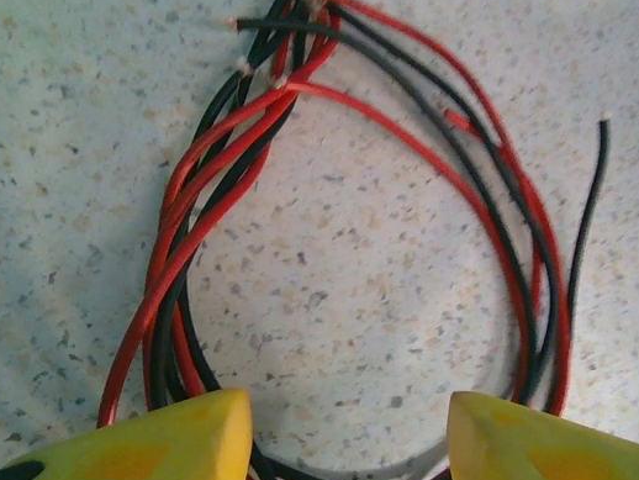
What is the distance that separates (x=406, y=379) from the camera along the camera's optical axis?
135mm

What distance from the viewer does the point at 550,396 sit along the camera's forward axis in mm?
149

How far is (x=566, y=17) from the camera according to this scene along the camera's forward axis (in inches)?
7.73

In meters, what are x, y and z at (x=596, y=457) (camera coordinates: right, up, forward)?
(0.039, -0.031, 0.066)

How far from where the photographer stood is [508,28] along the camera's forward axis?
0.183m

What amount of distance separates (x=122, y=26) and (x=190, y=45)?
0.70 inches

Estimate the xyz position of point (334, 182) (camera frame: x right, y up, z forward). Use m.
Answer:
(0.005, 0.017, 0.142)

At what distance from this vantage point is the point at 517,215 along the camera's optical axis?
0.163 metres

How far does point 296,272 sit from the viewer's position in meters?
0.132

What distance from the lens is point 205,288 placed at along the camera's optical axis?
4.84 inches

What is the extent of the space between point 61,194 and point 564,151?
0.551 ft

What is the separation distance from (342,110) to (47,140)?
80 mm

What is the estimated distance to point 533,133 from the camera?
0.174m

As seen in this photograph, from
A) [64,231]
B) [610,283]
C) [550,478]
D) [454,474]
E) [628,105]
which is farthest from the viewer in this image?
[628,105]

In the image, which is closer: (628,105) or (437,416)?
(437,416)

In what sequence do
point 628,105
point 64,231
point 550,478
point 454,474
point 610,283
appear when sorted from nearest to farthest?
point 550,478, point 454,474, point 64,231, point 610,283, point 628,105

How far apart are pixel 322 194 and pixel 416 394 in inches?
2.49

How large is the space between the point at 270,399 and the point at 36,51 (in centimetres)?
10.5

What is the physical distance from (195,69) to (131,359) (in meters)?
0.079

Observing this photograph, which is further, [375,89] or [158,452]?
[375,89]

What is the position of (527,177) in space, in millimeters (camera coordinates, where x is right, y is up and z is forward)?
(73, 22, 165)

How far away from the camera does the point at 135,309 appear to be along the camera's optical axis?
0.116 metres

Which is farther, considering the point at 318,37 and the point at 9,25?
the point at 318,37
